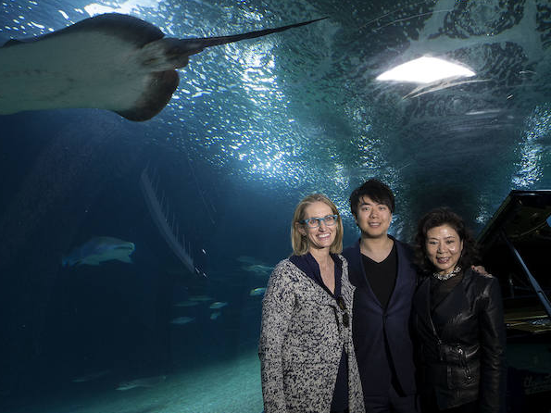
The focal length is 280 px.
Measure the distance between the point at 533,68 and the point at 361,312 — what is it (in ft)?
22.1

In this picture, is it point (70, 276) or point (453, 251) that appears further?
point (70, 276)

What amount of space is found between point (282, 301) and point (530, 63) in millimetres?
6905

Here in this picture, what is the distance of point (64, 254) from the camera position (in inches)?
483

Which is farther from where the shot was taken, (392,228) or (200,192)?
(392,228)

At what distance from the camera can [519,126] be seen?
6798 millimetres

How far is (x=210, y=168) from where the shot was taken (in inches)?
531

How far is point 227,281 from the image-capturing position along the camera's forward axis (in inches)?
783

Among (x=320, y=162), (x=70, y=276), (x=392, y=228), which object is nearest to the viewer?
(x=320, y=162)

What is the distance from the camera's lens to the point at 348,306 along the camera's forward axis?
157 centimetres

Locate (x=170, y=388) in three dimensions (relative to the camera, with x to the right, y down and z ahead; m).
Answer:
(-3.29, 6.05, 9.93)

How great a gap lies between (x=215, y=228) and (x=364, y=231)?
18.3m

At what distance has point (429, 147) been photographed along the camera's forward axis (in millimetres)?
8121

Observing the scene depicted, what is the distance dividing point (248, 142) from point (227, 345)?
506 inches

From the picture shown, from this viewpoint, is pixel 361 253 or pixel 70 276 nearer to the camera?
pixel 361 253

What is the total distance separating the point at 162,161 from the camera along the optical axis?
13407mm

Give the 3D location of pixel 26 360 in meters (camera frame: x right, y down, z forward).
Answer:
(-8.55, 5.45, 11.38)

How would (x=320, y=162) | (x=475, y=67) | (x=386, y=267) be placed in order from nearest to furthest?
(x=386, y=267) → (x=475, y=67) → (x=320, y=162)

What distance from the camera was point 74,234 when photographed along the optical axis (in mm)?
12970

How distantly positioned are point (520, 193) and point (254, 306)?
19.7m

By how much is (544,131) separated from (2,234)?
18.0 meters

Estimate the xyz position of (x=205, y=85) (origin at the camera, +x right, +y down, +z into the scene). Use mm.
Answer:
(-1574, -2923, 7042)

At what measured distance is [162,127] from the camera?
1014 cm
